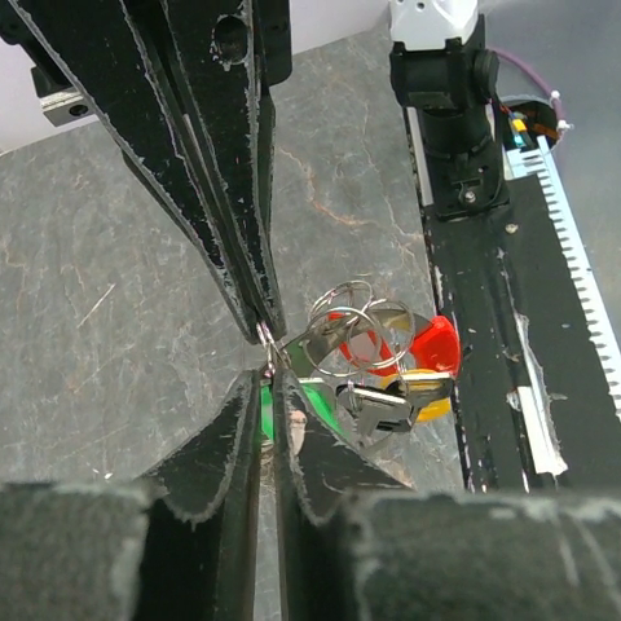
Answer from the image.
To drag the red key @ (434, 348) toward the middle of the image, which side of it do you hold, right or left?
1. left
2. right
Answer:
1
If air were blown at the red key @ (434, 348) from the photo's middle outward, which way would the red key @ (434, 348) be pushed, left or right?
1. left
2. right
Answer:
2
Would swinging the camera right bring the yellow key @ (422, 388) closer to the middle of the image?
1. yes
2. no
Answer:
1
